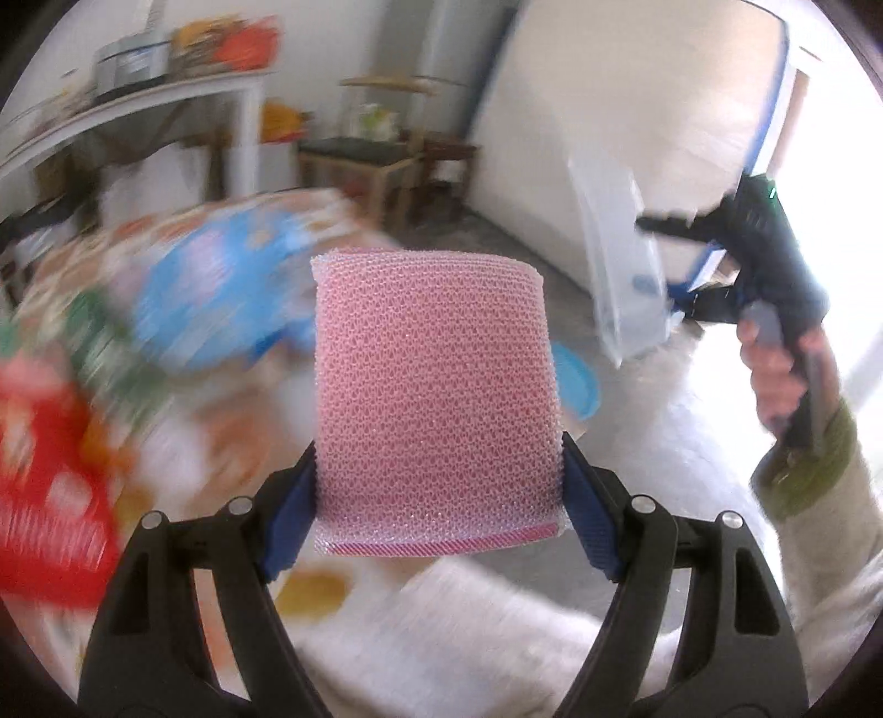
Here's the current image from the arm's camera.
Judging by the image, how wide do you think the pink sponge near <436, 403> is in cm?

7.2 centimetres.

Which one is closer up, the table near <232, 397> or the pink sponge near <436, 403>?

The pink sponge.

